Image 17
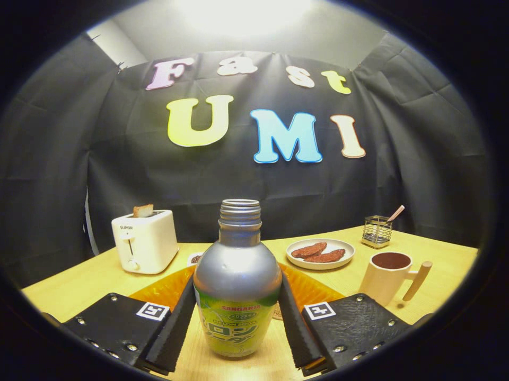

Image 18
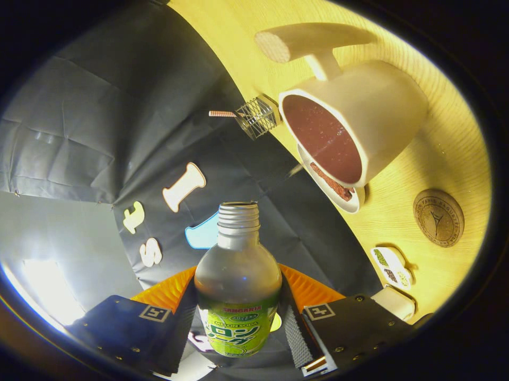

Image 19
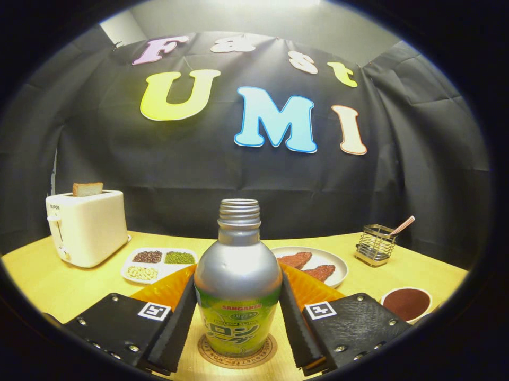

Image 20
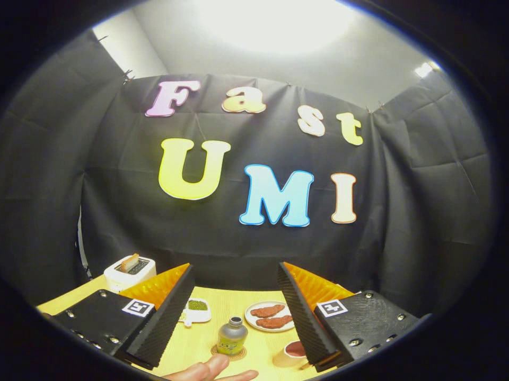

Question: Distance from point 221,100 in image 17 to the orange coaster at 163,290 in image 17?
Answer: 85.1 centimetres

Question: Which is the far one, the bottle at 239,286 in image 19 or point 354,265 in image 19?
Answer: point 354,265 in image 19

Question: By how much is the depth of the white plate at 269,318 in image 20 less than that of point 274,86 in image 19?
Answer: 18.4 centimetres

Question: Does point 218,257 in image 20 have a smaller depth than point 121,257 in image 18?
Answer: yes

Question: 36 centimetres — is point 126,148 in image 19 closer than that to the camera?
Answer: no

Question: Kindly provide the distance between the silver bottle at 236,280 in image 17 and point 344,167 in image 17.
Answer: 86.5 centimetres

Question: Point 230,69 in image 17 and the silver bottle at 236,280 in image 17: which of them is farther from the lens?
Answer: point 230,69 in image 17

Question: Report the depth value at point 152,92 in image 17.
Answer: 66.0 centimetres

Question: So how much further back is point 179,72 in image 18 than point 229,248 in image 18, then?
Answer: 41.4 centimetres

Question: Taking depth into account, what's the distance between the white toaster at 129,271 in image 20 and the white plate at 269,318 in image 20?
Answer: 48.8 centimetres

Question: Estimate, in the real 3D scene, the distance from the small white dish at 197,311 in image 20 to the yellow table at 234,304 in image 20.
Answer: 15.3 centimetres

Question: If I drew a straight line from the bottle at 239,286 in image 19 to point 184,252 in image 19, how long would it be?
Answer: 32.8 centimetres

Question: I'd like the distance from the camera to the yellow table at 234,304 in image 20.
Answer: 51.7 centimetres

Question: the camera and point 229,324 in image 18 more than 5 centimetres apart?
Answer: yes

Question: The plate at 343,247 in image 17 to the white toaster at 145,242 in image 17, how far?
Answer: 53.3 centimetres

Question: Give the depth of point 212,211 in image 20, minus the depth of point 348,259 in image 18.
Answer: 19.3 centimetres

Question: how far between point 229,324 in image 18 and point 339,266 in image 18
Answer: 57.3 centimetres

